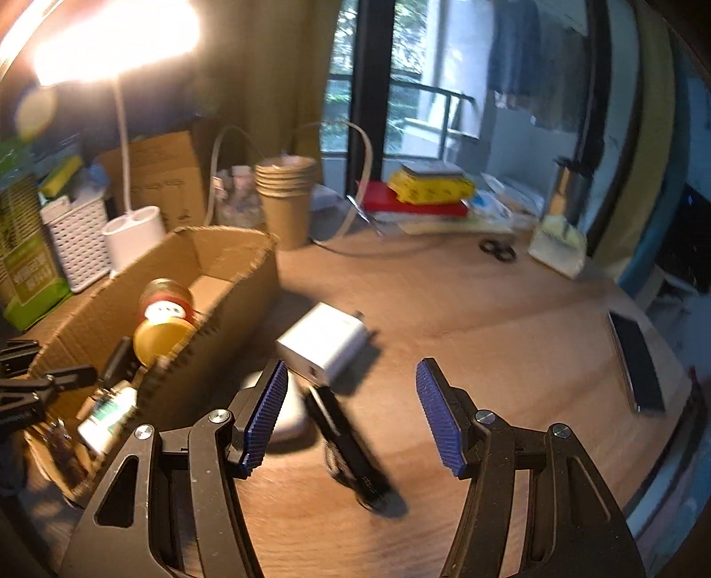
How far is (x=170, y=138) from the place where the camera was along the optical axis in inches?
9.21

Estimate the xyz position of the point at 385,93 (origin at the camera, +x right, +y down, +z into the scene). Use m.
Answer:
(0.071, -0.407, 0.455)

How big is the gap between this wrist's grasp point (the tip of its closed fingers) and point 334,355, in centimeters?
6.3

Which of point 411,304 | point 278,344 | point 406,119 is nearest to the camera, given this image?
point 278,344

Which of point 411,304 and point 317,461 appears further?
point 411,304

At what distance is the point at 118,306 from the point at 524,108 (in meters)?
1.805

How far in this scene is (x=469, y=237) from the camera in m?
0.400

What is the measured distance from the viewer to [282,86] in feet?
1.114

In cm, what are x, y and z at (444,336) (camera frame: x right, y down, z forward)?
(8.7, 4.2, 24.4)

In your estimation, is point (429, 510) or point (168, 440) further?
point (429, 510)

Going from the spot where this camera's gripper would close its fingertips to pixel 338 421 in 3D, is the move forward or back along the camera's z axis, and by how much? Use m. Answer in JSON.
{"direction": "forward", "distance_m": 0.027}

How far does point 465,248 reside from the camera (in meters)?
0.374

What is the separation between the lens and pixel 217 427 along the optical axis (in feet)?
0.224

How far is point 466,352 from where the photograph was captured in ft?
0.748

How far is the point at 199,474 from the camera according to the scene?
0.162 feet

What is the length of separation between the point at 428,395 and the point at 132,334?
26.3 cm

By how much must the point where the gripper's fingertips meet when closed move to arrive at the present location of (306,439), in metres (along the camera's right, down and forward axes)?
(-0.031, 0.064, 0.035)

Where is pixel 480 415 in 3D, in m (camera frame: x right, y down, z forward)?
(0.041, 0.039, 0.073)

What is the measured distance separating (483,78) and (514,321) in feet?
7.268

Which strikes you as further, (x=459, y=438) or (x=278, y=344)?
(x=278, y=344)

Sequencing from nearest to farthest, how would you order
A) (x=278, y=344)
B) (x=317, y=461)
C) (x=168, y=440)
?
(x=168, y=440) → (x=317, y=461) → (x=278, y=344)

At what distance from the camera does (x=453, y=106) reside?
177.0 centimetres

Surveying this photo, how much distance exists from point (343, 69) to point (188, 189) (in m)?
1.860

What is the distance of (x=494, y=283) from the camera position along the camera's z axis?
0.309 meters

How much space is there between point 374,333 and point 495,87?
1.682 m

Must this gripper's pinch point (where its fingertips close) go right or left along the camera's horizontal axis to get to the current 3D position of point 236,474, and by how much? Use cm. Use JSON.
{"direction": "left", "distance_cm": 3.3}

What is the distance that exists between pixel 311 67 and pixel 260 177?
217mm
